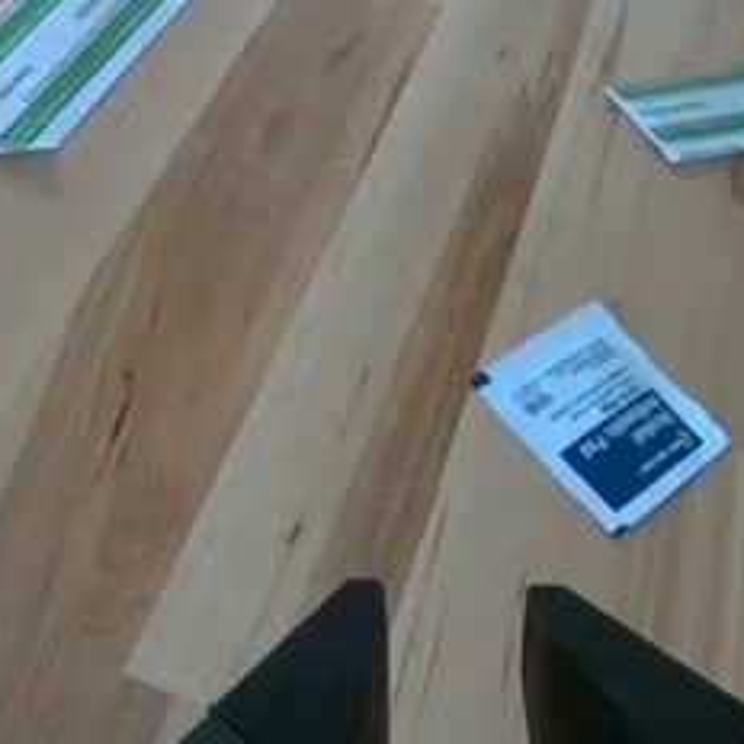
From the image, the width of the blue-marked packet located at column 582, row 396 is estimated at 2.0 inches.
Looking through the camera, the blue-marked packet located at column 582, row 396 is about 9.9 inches away.
